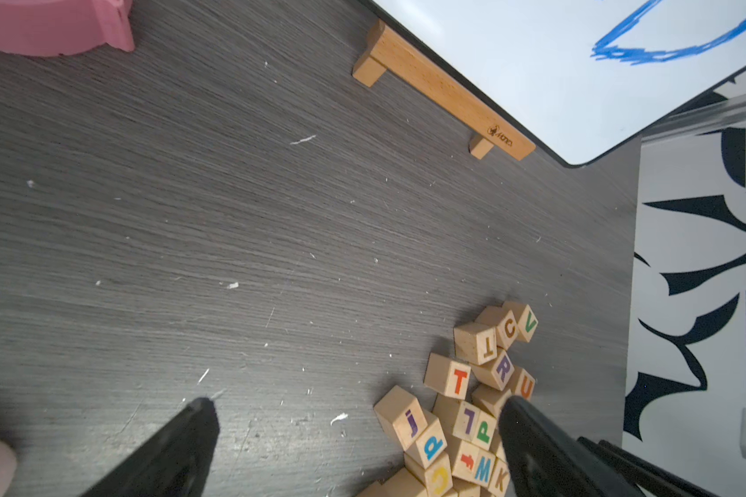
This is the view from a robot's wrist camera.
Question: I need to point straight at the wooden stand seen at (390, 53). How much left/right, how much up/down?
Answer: It needs 29 mm to the right and 109 mm up.

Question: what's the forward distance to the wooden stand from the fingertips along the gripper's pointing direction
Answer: 191 mm.

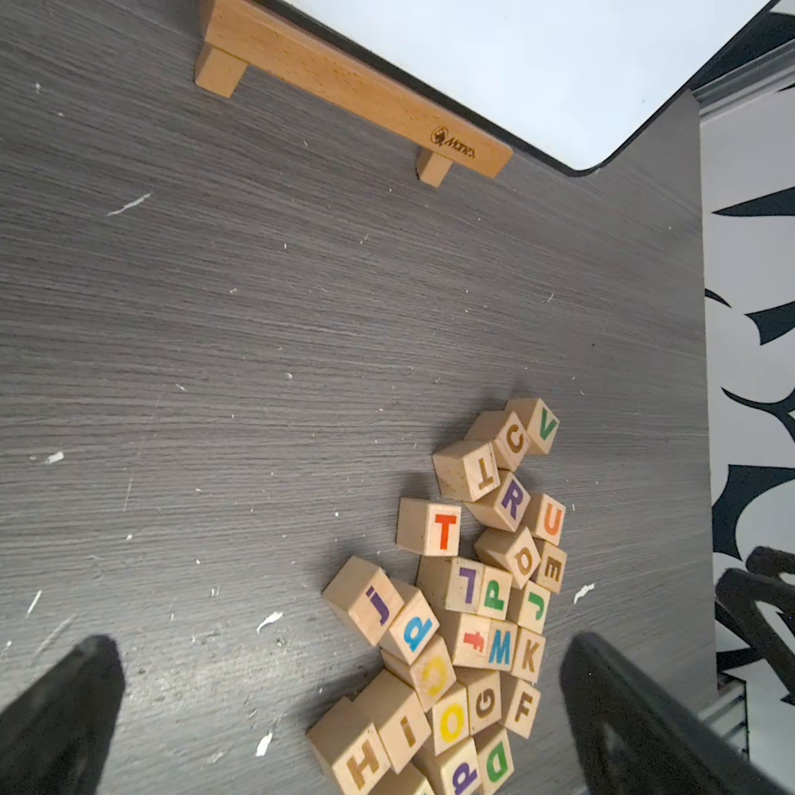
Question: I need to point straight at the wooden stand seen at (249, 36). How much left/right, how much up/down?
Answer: It needs 36 mm to the left and 131 mm up.

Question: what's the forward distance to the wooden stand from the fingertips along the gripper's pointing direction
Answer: 191 mm.

